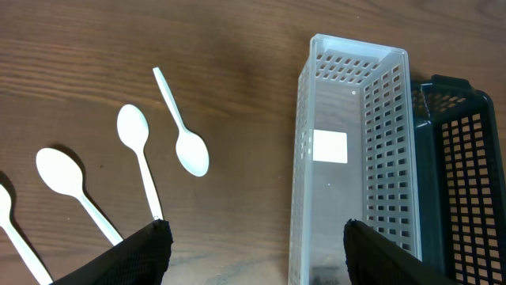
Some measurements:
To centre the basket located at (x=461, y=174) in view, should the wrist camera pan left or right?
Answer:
right
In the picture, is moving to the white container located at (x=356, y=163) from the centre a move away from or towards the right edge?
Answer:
towards
